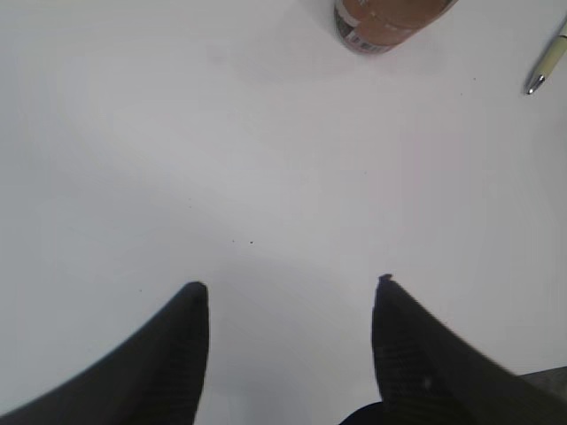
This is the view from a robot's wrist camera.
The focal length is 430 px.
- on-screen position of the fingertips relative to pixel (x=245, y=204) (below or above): below
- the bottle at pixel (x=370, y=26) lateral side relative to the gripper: right
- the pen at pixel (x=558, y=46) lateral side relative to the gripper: right
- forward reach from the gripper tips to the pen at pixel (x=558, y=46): 26.6 cm
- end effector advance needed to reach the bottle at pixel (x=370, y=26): 18.9 cm
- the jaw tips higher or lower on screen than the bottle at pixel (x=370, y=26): lower
